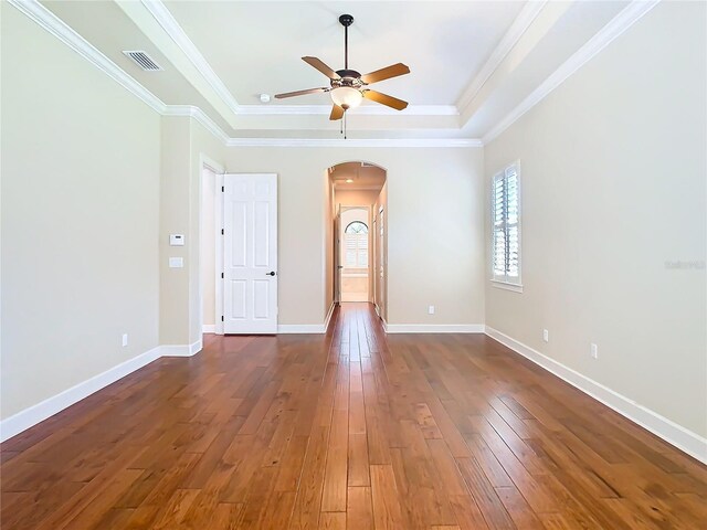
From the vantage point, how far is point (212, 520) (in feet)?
5.29

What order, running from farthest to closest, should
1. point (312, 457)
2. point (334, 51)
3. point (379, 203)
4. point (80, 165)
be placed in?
point (379, 203) → point (334, 51) → point (80, 165) → point (312, 457)

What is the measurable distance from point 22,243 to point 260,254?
3.17 meters

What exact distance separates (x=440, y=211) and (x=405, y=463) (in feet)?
14.0

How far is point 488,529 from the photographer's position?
5.09 ft

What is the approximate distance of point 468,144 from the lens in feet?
18.6

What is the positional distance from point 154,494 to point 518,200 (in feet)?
14.6

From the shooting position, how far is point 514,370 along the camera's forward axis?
3791 millimetres

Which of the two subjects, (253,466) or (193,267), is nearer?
(253,466)

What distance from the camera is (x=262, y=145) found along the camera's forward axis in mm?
5664

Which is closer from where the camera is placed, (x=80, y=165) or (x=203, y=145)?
(x=80, y=165)

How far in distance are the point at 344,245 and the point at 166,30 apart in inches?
391

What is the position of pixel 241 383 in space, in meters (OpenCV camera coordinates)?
(-1.05, 1.11, 3.42)

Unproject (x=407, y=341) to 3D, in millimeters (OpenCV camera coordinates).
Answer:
(750, 1075, 5125)

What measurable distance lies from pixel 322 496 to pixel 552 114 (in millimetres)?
3934

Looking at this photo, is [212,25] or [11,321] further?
[212,25]

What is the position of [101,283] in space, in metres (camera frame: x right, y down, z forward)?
(-2.29, 0.17, 3.31)

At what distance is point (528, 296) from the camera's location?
13.9ft

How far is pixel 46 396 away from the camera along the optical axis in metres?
2.70

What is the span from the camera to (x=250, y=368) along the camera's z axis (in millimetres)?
3908

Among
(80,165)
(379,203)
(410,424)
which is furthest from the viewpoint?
(379,203)

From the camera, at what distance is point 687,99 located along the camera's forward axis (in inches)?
87.0

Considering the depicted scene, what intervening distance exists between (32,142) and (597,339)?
4578mm
